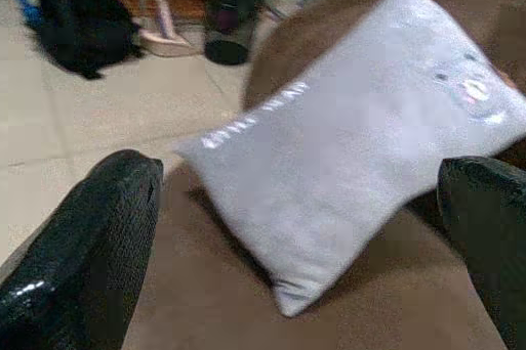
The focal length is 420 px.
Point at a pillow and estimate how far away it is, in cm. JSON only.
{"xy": [308, 173], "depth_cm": 46.4}
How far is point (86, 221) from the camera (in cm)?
6.6
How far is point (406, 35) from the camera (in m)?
0.527
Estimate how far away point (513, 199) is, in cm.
7.5
